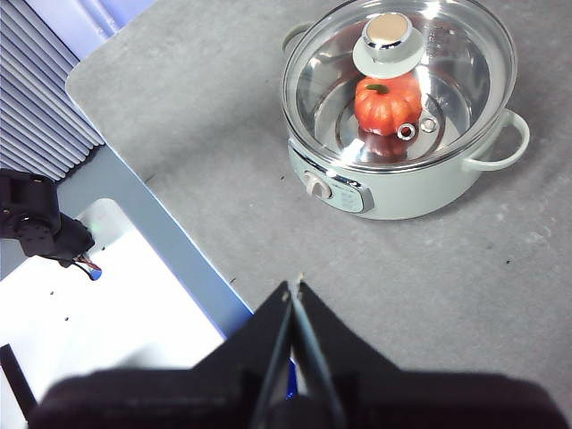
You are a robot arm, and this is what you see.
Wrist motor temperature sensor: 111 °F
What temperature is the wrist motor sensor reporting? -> 111 °F
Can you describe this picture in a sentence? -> A pale electric pot with a clear lid sits on a grey surface with a small orange-red pumpkin inside, seen from above a dark gripper.
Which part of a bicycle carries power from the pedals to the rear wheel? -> The chain
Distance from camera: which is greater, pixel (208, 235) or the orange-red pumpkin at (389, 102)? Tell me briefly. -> Of the two, pixel (208, 235) and the orange-red pumpkin at (389, 102), the farther is pixel (208, 235).
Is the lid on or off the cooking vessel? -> On
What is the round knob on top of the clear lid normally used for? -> It is used to hold the lid when lifting it or putting it back.
